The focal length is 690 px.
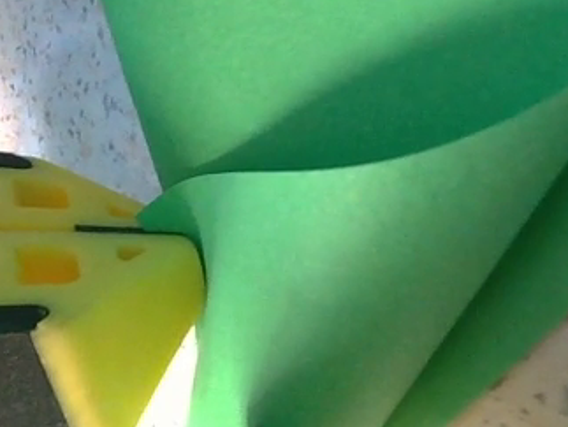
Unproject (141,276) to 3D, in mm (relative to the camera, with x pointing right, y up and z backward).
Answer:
(-22, -10, -107)

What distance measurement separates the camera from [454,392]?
88 millimetres

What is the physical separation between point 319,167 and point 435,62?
0.02 metres

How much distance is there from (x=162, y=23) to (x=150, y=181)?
0.03 meters

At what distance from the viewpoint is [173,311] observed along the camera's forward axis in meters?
0.12

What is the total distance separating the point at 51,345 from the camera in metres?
0.09

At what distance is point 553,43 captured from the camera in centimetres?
6.9

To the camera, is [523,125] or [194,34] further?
[194,34]

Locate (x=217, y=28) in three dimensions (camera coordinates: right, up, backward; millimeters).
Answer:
(-11, 29, -109)

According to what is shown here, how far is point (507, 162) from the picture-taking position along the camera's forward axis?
2.77 inches

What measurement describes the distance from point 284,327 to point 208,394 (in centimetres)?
3.2

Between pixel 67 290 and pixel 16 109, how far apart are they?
0.346ft

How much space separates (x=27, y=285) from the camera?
9.8cm

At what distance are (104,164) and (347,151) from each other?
77 millimetres

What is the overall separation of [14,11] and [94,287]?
0.343 feet

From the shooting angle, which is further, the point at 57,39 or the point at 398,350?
the point at 57,39

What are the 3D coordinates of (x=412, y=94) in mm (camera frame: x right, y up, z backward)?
(15, 14, -84)

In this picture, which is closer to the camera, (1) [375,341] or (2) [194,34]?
(1) [375,341]

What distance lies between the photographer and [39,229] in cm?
11.4

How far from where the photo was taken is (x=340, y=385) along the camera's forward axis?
93mm

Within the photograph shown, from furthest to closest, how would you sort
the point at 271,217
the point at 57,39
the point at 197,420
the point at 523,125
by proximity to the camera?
1. the point at 57,39
2. the point at 197,420
3. the point at 271,217
4. the point at 523,125

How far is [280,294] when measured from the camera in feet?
0.31

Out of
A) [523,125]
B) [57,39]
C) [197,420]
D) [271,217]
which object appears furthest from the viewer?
[57,39]
